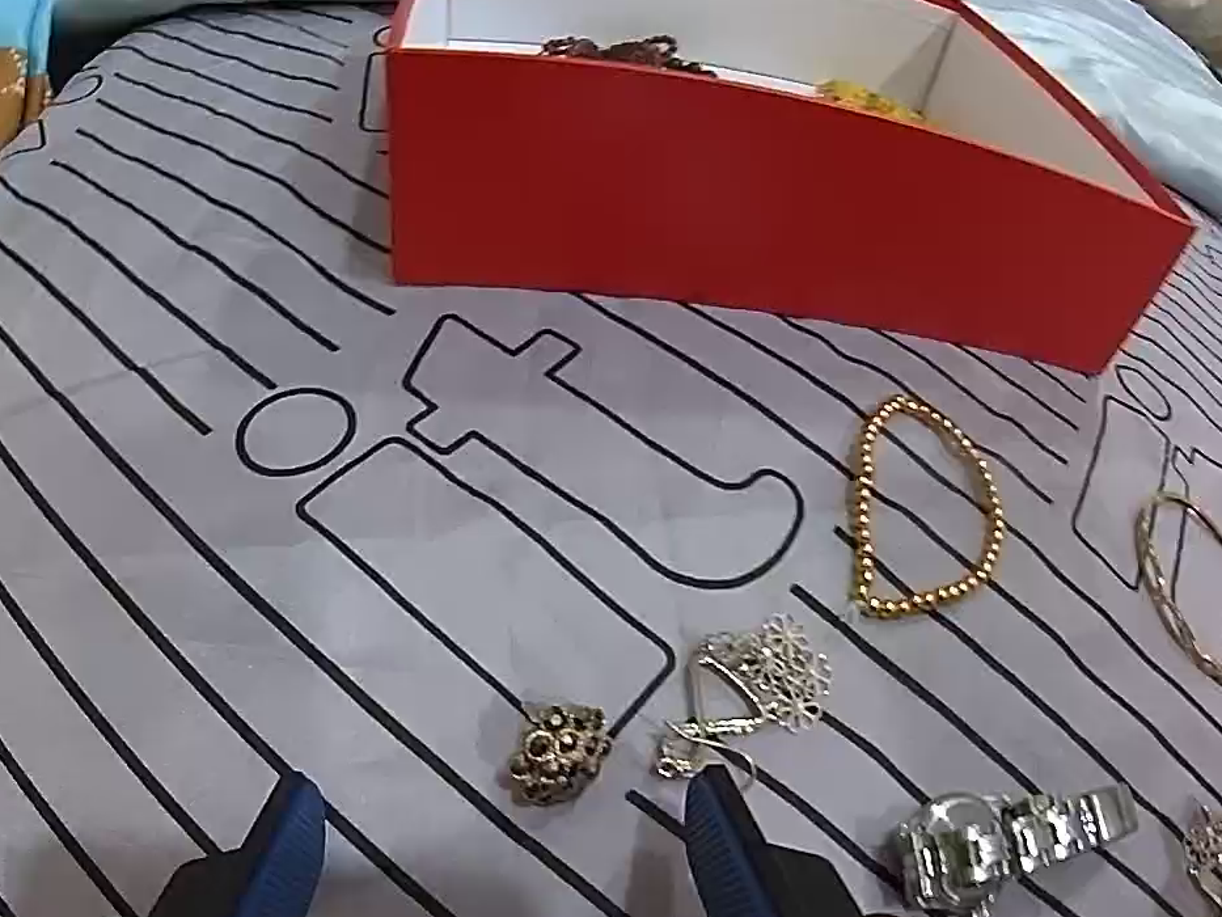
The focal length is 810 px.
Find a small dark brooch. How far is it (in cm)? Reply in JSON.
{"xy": [559, 753], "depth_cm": 12.8}
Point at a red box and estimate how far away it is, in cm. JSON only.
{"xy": [762, 194], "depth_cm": 16.6}
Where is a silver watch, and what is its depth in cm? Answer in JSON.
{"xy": [1005, 842], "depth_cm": 11.9}
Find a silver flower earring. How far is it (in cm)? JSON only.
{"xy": [749, 692], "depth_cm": 14.5}
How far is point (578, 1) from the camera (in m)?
0.269
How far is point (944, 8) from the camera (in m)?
0.247
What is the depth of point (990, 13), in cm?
33.2
